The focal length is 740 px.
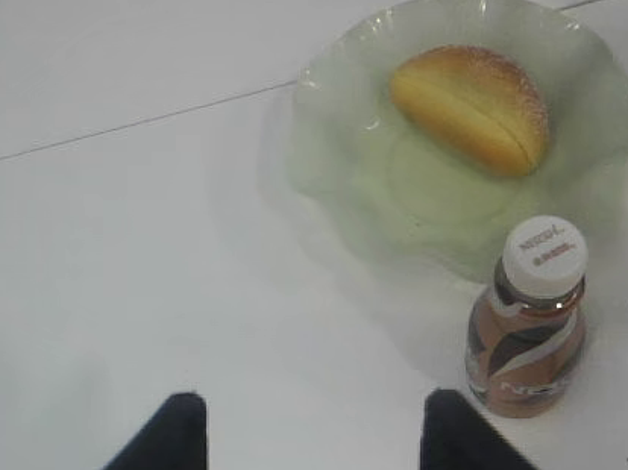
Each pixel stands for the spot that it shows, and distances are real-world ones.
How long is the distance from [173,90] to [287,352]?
0.245m

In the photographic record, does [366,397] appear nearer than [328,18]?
Yes

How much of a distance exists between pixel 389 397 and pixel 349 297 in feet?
0.233

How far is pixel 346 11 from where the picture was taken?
1.991 ft

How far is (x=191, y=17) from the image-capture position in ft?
2.068

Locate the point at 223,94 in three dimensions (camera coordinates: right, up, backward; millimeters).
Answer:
(-71, 110, -584)

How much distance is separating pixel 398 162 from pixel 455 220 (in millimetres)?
62

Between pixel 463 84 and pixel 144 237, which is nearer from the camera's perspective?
pixel 463 84

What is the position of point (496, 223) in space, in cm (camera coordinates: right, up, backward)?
(11.9, 0.7, -48.9)

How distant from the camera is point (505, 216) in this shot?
491mm

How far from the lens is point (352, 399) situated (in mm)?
452

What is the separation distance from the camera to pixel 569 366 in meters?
0.368

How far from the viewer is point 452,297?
0.475 metres

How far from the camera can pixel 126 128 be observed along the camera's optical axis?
584mm

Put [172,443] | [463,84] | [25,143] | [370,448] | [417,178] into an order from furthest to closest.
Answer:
[25,143]
[417,178]
[463,84]
[370,448]
[172,443]

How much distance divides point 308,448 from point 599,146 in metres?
0.258

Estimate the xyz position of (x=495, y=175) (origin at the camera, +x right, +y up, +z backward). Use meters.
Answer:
(0.122, 0.040, -0.507)

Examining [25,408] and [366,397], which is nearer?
[366,397]

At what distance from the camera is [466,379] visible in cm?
44.7

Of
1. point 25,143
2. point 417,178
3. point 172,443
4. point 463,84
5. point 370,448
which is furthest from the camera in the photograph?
point 25,143

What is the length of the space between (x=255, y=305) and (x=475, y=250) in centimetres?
14.7

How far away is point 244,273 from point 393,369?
0.397 ft

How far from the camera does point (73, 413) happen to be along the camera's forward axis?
18.71 inches
